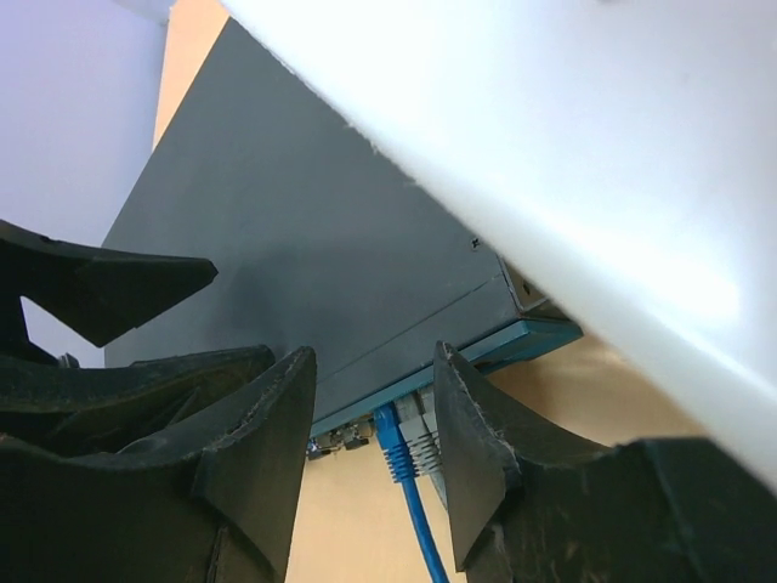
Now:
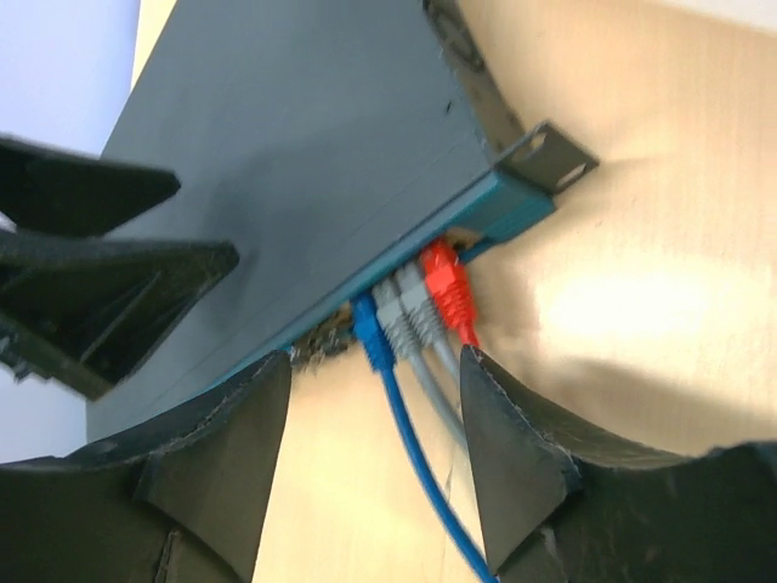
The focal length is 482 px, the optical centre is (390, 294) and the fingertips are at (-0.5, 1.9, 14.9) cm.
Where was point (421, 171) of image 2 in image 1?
[448, 302]
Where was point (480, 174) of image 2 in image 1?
[507, 320]
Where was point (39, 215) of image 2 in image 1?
[85, 313]
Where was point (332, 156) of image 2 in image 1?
[357, 263]
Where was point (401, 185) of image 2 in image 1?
[427, 310]
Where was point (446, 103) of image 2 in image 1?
[472, 239]
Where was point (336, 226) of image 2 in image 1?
[361, 335]
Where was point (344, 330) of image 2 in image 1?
[365, 424]
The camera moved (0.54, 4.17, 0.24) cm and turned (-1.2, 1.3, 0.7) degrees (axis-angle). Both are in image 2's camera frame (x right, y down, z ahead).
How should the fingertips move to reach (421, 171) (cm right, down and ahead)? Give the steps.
In image 1: (448, 302)
Lens distortion: small
With the camera's turn undone = (448, 302) rotated by (1.2, -1.3, -0.7) degrees = (437, 291)
Shift in y = 291 − 171 = 120 px
Pixels from centre = 291 − 294 = -3 px
Depth = (focal length × move down − pixels from centre × move ahead) / shift = (482 × 4.17 − (-3) × 0.24) / 120 = (2009.94 − (-0.72)) / 120 = 2010.66 / 120 = 16.8 cm
Right of the camera = (x − centre x) × depth / focal length = (421 − 390) × 16.8 / 482 = 1.1 cm
Down from the camera = (y − centre y) × depth / focal length = (171 − 294) × 16.8 / 482 = -4.3 cm
Offset = (right, down, depth) − fingertips = (1.1, -4.3, 16.8) − (-0.5, 1.9, 14.9) = (1.6, -6.2, 1.9) cm
Would the fingertips close on that exact spot? no
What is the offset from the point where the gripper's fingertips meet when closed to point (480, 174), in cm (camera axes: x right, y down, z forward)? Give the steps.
In image 1: (507, 320)
Lens distortion: small
With the camera's turn undone = (507, 320) rotated by (1.2, -1.3, -0.7) degrees = (496, 308)
Shift in y = 308 − 174 = 134 px
Pixels from centre = 308 − 294 = 14 px
Depth = (focal length × move down − pixels from centre × move ahead) / shift = (482 × 4.17 − 14 × 0.24) / 134 = (2009.94 − 3.36) / 134 = 2006.58 / 134 = 15.0 cm
Right of the camera = (x − centre x) × depth / focal length = (480 − 390) × 15.0 / 482 = 2.8 cm
Down from the camera = (y − centre y) × depth / focal length = (174 − 294) × 15.0 / 482 = -3.7 cm
Offset = (right, down, depth) − fingertips = (2.8, -3.7, 15.0) − (-0.5, 1.9, 14.9) = (3.3, -5.6, 0.1) cm
Would the fingertips close on that exact spot? no
